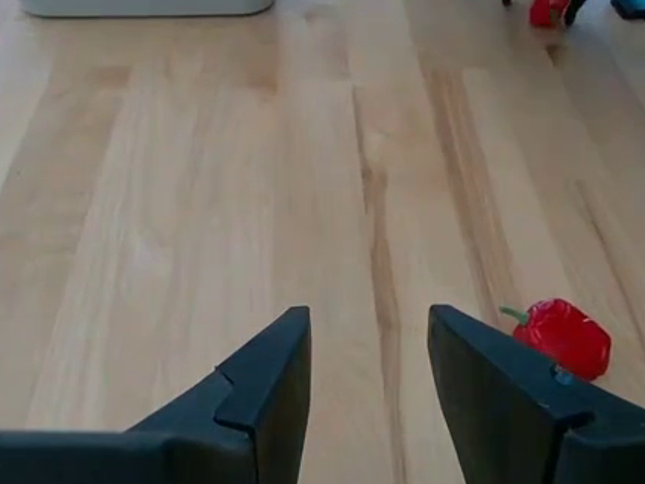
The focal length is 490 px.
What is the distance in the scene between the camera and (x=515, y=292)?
22.7cm

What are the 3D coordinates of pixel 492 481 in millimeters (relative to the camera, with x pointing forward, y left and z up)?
(75, -26, -37)

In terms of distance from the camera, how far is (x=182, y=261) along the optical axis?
0.229 m

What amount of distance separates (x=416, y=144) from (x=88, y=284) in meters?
0.186

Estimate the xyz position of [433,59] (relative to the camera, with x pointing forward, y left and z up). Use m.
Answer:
(0.333, -0.074, 0.122)

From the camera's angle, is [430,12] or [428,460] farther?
[430,12]

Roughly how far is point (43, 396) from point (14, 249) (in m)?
0.078

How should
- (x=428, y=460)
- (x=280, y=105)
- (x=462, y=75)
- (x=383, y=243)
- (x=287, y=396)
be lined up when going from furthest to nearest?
(x=462, y=75) → (x=280, y=105) → (x=383, y=243) → (x=428, y=460) → (x=287, y=396)

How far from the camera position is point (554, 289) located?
0.229 metres

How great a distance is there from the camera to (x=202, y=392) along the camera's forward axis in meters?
0.067

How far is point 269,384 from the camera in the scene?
0.069 metres

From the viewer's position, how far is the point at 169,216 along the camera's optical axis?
0.801 feet

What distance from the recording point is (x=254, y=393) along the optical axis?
0.066 m

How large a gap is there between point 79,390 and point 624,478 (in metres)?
0.194

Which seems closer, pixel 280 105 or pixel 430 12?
pixel 280 105

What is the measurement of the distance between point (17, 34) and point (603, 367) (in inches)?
15.42

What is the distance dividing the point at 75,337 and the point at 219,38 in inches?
8.80

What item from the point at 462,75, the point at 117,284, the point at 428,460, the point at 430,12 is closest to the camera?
the point at 428,460

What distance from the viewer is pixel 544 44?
0.350m

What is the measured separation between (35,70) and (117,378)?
219 millimetres

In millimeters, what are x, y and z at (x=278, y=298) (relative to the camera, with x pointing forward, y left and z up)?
(220, 20, -25)

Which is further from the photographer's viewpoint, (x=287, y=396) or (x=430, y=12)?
(x=430, y=12)

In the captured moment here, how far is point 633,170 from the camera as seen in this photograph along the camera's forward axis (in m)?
0.279
